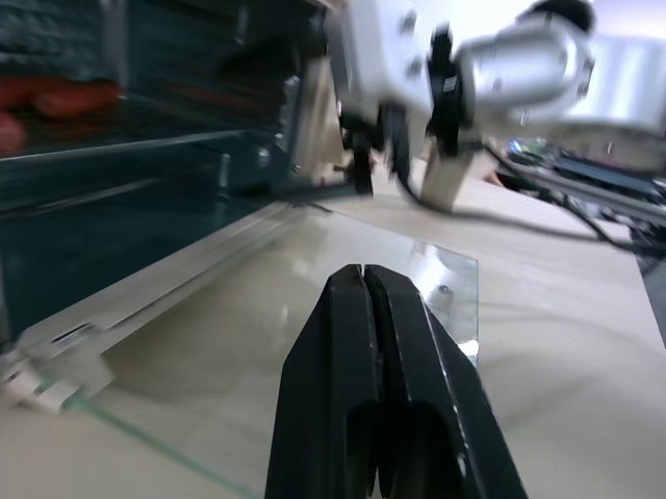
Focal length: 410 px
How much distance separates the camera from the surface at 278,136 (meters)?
Roughly 0.318 meters.
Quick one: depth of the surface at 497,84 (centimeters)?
Roughly 20.7 centimeters.
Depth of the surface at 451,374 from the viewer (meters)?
Roughly 0.061 meters.
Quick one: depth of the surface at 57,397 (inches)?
Roughly 5.4 inches.
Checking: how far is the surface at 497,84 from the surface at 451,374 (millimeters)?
Roughly 190 millimeters.
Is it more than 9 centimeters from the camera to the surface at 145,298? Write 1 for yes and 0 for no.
1
